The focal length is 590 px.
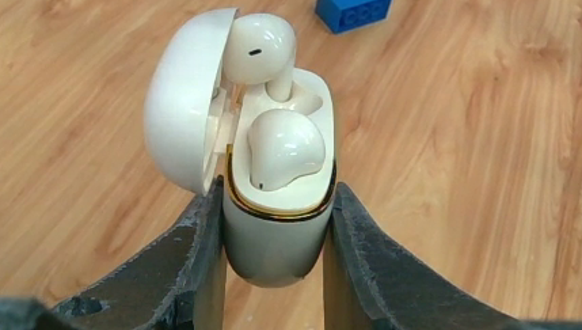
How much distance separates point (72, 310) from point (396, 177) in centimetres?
41.6

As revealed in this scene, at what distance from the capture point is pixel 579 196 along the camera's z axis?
48.7 cm

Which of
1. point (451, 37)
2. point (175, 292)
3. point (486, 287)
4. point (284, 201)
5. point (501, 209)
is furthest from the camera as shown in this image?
point (451, 37)

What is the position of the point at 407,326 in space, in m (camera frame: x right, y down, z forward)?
(0.013, 0.019, 0.069)

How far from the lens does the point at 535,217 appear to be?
468 mm

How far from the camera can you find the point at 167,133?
10.2 cm

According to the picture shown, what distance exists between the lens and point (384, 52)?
56.1 centimetres

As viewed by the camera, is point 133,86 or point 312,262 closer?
point 312,262

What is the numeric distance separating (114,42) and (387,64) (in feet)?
0.829

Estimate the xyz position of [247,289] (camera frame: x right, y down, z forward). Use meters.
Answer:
(-0.029, 0.083, 0.402)

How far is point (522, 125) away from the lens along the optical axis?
52.7 cm

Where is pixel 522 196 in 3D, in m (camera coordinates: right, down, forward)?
(0.188, 0.025, 0.479)

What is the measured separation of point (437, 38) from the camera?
585mm

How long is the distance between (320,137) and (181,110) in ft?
0.095

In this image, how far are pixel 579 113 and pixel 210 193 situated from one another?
1.661 ft

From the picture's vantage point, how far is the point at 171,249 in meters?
0.100

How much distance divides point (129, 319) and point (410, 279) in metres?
0.042

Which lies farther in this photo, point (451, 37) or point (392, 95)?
point (451, 37)

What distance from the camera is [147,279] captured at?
8.7cm

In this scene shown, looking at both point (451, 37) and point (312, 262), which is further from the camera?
point (451, 37)

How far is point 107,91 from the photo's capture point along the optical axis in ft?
1.602

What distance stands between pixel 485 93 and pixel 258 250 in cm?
47.8

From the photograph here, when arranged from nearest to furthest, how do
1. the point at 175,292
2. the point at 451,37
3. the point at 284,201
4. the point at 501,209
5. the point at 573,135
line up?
the point at 175,292
the point at 284,201
the point at 501,209
the point at 573,135
the point at 451,37
